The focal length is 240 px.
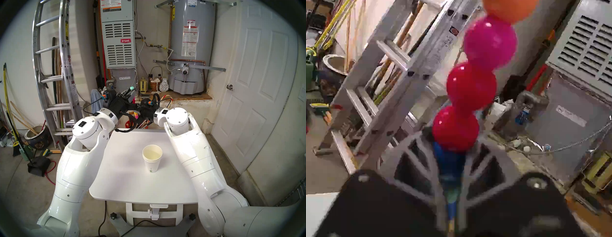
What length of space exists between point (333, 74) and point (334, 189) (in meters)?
0.840

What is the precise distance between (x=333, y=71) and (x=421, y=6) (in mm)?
807

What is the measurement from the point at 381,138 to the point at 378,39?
500 mm

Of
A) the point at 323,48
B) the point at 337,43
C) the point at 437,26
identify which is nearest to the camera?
the point at 437,26

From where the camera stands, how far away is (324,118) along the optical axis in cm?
165.5

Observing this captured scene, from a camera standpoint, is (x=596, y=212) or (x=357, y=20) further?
(x=357, y=20)

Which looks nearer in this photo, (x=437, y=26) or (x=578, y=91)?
(x=437, y=26)

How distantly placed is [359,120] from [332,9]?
1785 mm

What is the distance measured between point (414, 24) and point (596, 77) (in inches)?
47.40

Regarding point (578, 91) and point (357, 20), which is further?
point (357, 20)

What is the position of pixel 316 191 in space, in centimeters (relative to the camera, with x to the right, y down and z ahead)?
(-72.9, 39.8, 121.0)

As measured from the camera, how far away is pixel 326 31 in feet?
6.405

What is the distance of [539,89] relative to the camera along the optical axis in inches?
58.73

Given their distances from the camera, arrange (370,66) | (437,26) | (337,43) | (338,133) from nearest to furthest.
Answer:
(437,26), (370,66), (338,133), (337,43)

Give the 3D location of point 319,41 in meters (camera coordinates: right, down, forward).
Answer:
(-1.265, -0.664, 1.958)

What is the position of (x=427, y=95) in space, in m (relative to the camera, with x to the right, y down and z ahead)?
(-0.171, -0.121, 1.319)

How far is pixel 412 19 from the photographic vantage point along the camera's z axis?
4.929ft

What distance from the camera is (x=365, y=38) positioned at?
194.5 cm

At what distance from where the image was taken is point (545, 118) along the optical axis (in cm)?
123.4

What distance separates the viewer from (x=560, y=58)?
39.54 inches

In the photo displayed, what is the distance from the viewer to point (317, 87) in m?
1.847

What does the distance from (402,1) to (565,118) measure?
39.20 inches

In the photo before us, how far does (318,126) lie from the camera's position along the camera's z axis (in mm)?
1574
